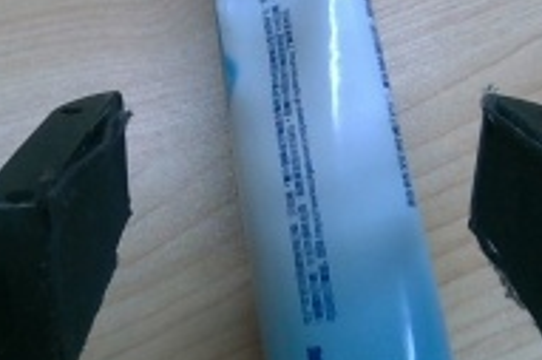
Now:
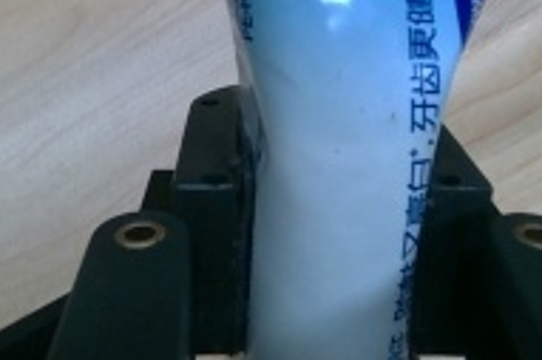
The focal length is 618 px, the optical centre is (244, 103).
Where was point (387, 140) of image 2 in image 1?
moved
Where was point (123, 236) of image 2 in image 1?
on the gripper
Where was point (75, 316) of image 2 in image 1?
on the gripper
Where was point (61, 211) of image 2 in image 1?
[199, 59]
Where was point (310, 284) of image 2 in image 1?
moved
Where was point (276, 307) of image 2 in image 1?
moved
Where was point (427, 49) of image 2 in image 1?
moved
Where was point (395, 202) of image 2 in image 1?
moved
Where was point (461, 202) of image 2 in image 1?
on the gripper
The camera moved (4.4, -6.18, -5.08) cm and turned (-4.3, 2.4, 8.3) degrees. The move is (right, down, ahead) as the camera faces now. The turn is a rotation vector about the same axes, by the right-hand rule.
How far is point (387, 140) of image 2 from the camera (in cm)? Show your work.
Same point in image 1: it moved, so can't triangulate
Depth ~ 6.9 cm
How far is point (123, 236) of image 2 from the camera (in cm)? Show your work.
Same point in image 1: it moves with the camera, so can't triangulate
Depth ~ 7.4 cm
